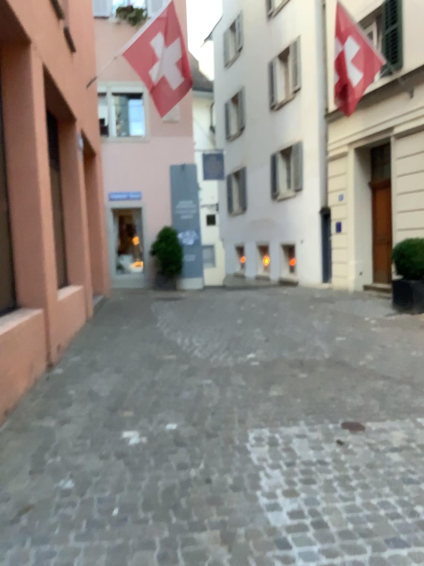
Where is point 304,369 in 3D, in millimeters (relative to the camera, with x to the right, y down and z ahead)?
(969, 955, 4891)

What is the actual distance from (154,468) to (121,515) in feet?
1.60

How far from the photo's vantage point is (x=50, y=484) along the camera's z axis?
2.53 metres

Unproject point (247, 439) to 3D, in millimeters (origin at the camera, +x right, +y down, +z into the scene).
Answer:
(243, 1092, 3168)

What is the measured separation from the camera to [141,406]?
146 inches

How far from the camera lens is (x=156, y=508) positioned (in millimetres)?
2314

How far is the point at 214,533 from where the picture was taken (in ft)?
7.04

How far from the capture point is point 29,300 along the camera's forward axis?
447 cm

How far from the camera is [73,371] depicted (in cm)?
458

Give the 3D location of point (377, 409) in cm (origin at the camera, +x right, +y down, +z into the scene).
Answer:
(136, 108, 386)

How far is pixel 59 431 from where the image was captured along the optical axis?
3.22m

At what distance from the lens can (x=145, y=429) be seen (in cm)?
329

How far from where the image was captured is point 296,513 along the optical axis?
7.66ft

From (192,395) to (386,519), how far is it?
197cm

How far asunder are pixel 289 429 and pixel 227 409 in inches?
21.6
